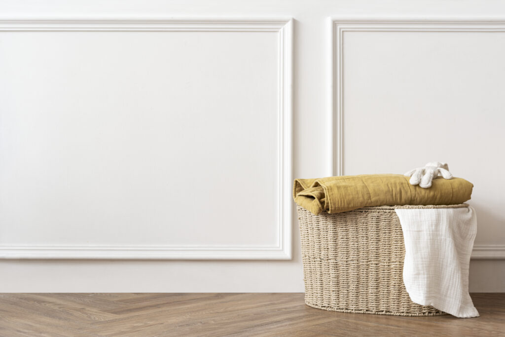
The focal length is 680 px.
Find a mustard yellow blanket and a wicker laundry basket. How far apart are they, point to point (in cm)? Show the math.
Mustard yellow blanket: pixel (375, 192), depth ≈ 206.1 cm
Wicker laundry basket: pixel (358, 261), depth ≈ 211.0 cm
Difference across the image ≈ 22.1 cm
Depth difference = 211.0 − 206.1 = 4.9 cm
Total distance = √(difference across the image² + depth difference²) = √(22.1² + 4.9²) = 22.6 cm
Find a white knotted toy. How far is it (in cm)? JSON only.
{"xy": [428, 173], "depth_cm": 208.0}
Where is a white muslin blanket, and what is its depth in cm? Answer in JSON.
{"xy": [439, 257], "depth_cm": 201.9}
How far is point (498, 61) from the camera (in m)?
2.461
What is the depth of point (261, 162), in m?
2.455
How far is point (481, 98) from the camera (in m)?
2.453
